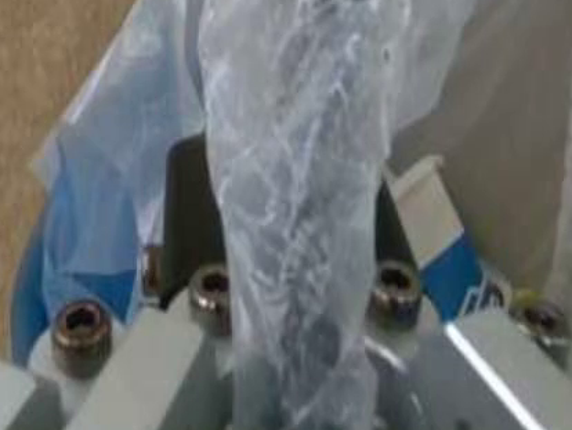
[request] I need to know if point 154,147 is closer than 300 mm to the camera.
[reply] Yes.
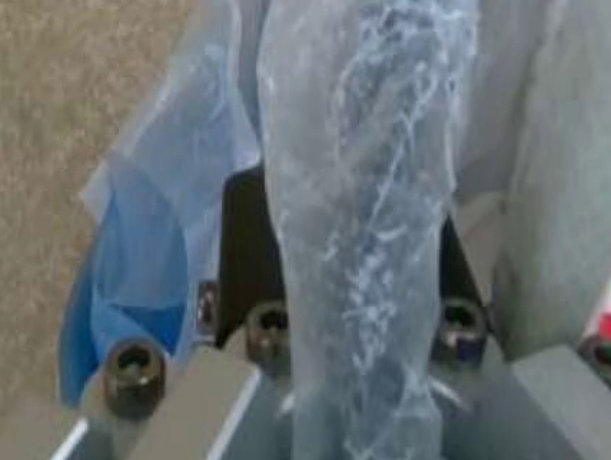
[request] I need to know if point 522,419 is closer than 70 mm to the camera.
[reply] No.
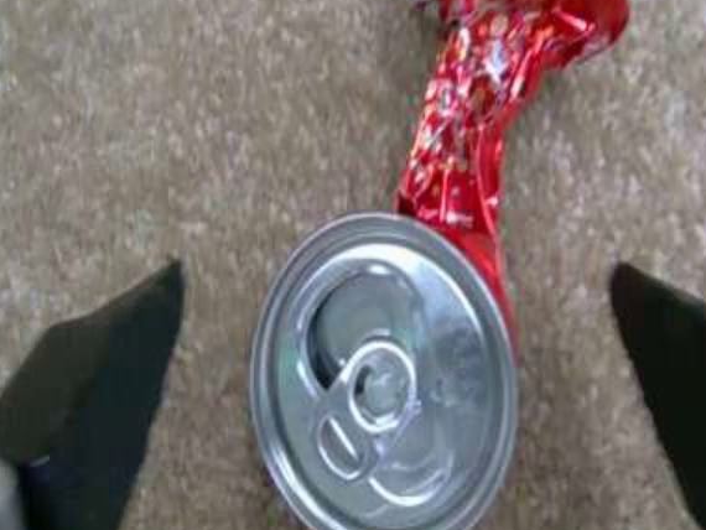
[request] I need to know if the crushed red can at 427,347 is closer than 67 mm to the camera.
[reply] No.
